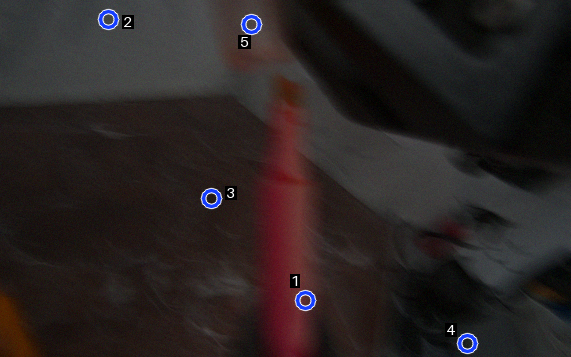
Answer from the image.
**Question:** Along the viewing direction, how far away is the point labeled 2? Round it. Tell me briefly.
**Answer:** 44 cm from the camera.

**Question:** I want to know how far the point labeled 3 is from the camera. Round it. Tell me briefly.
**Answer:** The depth is 41 cm.

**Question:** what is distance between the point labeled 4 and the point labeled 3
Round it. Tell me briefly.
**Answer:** Roughly 58 cm in a straight line.

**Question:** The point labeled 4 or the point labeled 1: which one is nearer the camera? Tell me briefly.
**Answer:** The point labeled 1 is in front.

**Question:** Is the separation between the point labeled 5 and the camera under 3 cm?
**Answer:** Nope.

